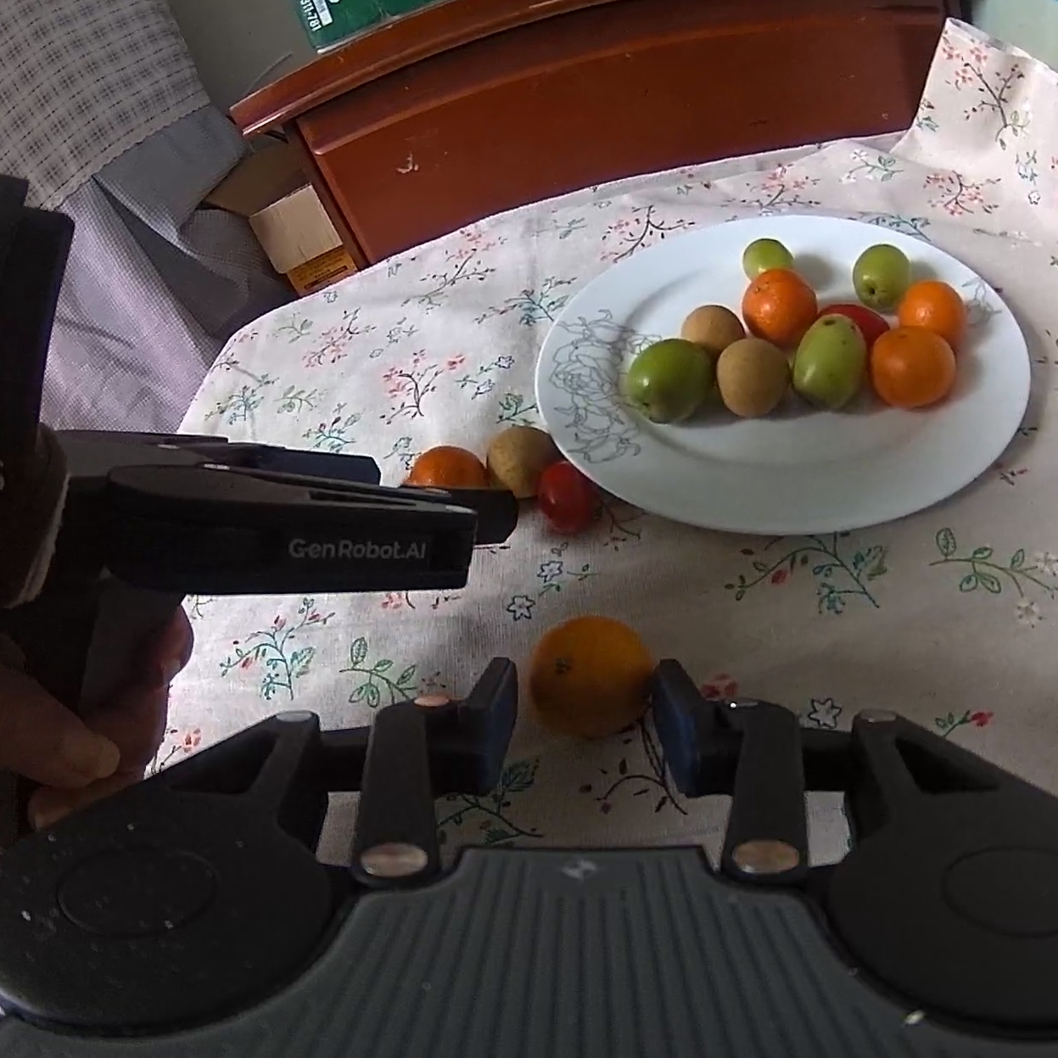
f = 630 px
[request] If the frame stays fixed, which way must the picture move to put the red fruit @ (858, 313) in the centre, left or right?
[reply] left
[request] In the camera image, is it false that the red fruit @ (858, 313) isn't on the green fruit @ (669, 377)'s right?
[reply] yes
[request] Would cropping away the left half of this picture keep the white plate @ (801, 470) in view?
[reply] yes
